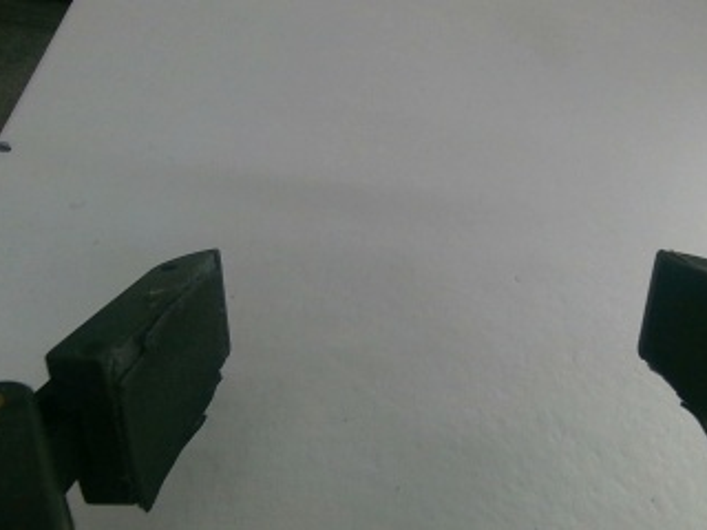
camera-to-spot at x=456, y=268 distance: 6.8 inches.
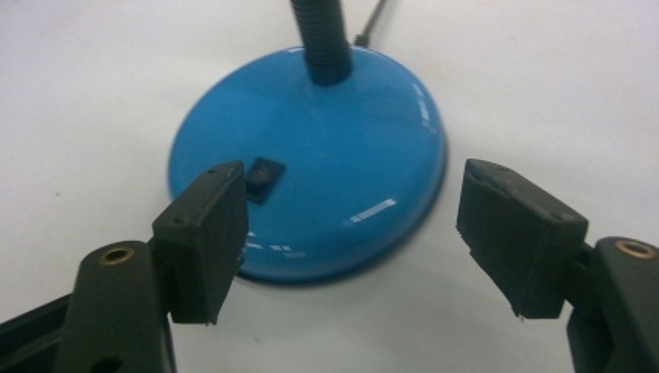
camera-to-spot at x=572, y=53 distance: 7.8 inches.
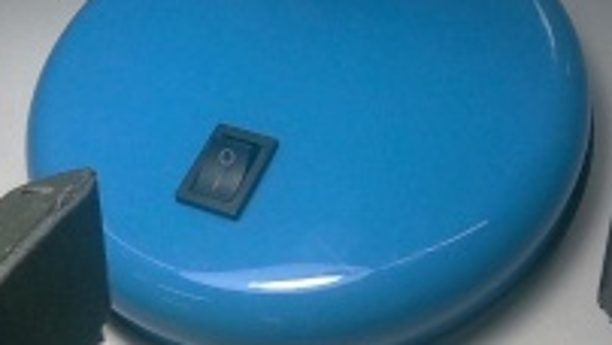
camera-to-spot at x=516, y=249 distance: 5.3 inches.
